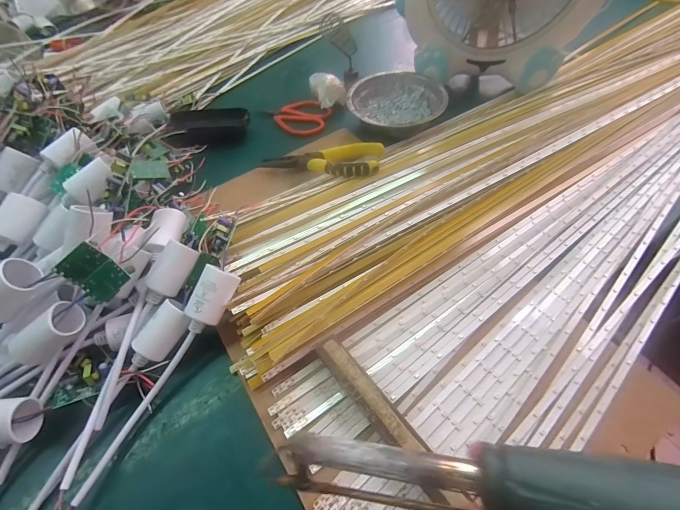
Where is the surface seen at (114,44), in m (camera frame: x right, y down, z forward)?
(-0.386, -0.361, 0.558)

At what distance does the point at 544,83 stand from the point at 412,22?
7.50 inches

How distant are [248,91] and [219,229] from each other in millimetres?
332

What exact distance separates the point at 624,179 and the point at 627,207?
1.36 inches

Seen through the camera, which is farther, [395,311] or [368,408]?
[395,311]

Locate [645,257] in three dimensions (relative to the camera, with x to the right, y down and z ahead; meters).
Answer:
(0.287, 0.002, 0.307)

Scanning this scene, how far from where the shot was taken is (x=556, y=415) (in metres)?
0.239

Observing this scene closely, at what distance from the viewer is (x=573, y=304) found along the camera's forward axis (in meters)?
0.282

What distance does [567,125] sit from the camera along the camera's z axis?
0.380 metres

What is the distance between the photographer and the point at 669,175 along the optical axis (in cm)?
35.0

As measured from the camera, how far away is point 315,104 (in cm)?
46.4

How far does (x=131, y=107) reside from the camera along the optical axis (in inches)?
18.54

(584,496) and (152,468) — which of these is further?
(152,468)

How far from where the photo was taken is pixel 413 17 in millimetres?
428

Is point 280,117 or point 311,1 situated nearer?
point 280,117

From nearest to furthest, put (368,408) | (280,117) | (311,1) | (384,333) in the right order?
(368,408), (384,333), (280,117), (311,1)

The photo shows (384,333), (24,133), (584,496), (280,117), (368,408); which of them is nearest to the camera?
(584,496)

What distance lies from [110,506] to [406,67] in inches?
24.50

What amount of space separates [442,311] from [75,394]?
0.296m

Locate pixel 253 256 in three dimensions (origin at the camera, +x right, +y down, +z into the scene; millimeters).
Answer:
(-79, 1, 297)

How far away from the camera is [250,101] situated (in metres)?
0.500

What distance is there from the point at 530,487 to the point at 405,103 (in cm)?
45.3

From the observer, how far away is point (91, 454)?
0.244m
